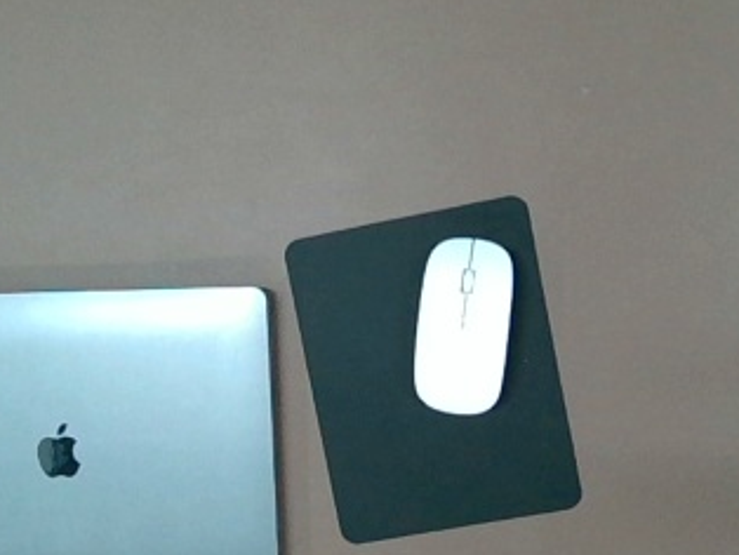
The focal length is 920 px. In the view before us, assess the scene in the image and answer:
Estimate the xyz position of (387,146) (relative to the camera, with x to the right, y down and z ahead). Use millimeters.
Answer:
(13, -85, 606)

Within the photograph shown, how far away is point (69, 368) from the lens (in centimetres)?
64.2

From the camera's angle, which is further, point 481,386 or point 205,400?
point 205,400

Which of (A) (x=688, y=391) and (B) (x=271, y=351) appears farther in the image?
(B) (x=271, y=351)

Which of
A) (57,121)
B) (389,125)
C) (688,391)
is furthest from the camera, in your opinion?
(57,121)

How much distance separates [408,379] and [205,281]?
152 mm

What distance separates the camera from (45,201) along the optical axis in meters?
0.652

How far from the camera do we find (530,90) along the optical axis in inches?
23.16

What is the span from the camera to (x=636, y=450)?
576mm

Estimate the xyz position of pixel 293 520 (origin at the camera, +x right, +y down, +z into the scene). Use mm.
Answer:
(-51, 165, 619)

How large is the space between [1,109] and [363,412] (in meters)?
0.323

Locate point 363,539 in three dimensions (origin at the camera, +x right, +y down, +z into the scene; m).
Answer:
(-0.003, 0.177, 0.610)

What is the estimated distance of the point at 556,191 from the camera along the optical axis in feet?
1.920

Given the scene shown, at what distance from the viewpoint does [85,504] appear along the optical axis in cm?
64.1

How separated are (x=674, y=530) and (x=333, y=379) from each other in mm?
246

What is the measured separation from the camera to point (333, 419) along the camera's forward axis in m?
0.614

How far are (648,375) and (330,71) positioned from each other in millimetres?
288

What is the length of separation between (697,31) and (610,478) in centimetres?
29.3

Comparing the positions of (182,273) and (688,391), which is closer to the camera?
(688,391)

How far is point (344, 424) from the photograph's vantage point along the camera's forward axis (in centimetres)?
61.3

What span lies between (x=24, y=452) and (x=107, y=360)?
89 mm

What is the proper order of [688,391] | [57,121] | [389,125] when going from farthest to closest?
[57,121] → [389,125] → [688,391]

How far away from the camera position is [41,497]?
2.124 ft
